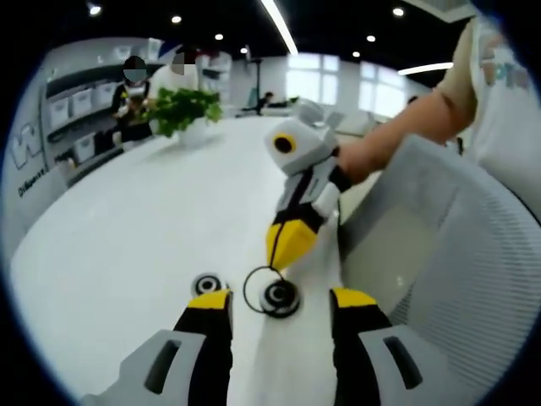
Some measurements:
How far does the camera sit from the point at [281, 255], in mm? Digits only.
156

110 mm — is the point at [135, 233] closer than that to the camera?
No

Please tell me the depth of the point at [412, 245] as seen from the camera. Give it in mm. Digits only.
161

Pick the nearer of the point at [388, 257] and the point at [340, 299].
point at [340, 299]

